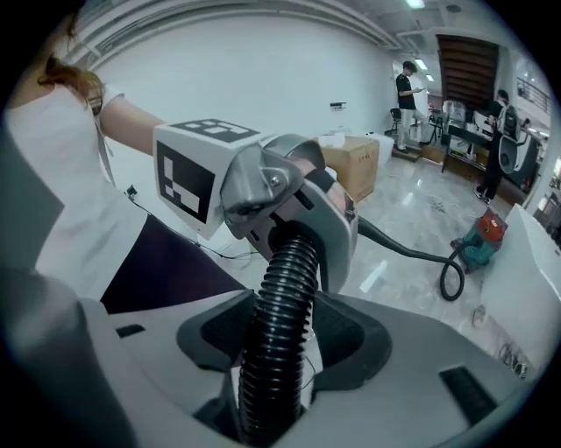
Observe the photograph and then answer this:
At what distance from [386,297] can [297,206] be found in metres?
1.055

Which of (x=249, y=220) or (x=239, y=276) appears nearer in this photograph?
(x=249, y=220)

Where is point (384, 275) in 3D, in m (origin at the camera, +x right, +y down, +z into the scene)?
(0.762, 0.369, 0.823)

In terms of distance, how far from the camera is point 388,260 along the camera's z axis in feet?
2.910

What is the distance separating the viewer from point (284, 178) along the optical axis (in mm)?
97

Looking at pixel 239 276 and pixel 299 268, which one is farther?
pixel 239 276

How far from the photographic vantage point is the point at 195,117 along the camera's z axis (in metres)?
0.945

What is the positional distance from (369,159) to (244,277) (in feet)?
5.586

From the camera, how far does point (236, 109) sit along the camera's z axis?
1.082 meters

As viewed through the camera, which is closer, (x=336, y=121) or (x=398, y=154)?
(x=336, y=121)

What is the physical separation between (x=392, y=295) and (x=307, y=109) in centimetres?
218.0

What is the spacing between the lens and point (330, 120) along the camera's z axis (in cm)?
161.6

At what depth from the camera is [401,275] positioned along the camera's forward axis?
2.528 ft

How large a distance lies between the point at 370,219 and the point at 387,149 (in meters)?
1.625

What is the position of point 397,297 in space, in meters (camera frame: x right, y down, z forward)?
(0.791, 0.491, 0.681)

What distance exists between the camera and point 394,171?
172.2 cm

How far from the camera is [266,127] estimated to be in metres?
1.319
